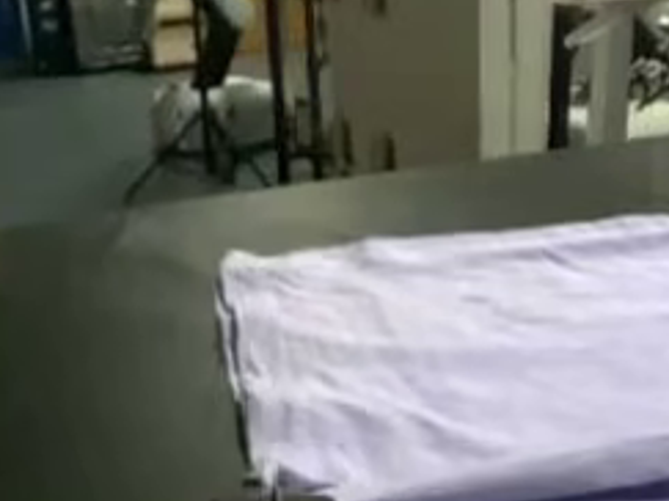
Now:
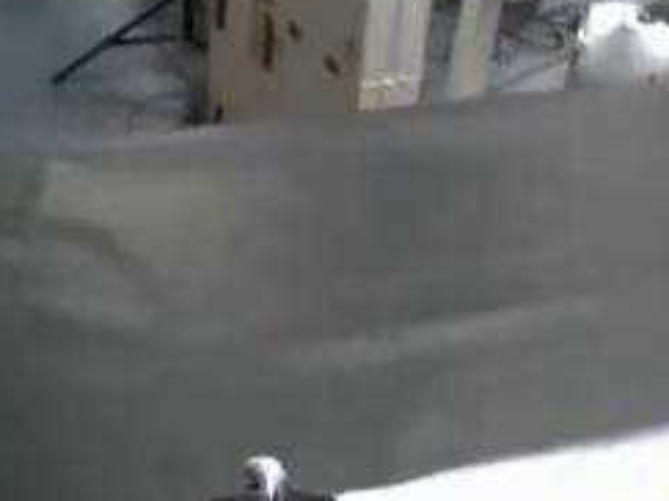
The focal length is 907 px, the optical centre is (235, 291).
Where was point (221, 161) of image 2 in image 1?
[296, 208]
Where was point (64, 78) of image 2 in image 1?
hidden
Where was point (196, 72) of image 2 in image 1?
hidden
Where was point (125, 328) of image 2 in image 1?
[185, 323]
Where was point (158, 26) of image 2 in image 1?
hidden
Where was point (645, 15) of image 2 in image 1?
out of view
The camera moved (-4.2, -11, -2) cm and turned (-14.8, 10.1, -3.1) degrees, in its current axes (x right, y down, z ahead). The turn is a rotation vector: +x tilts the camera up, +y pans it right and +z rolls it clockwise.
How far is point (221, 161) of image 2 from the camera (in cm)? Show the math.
Match in image 1: (296, 208)
Lens distortion: small
Corrected for the turn = (296, 208) rotated by (14.8, -10.1, 3.1) degrees = (145, -42)
Shift in y = -42 − 161 = -203 px
Pixels from centre = -42 − 291 = -333 px
Depth = (focal length × move down − pixels from centre × move ahead) / shift = (907 × (-11) − (-333) × (-2)) / (-203) = (-9977 − 666) / (-203) = -10643 / (-203) = 52.4 cm
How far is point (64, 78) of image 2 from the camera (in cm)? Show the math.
Match in image 1: hidden, so can't triangulate
Depth ≈ 240.7 cm
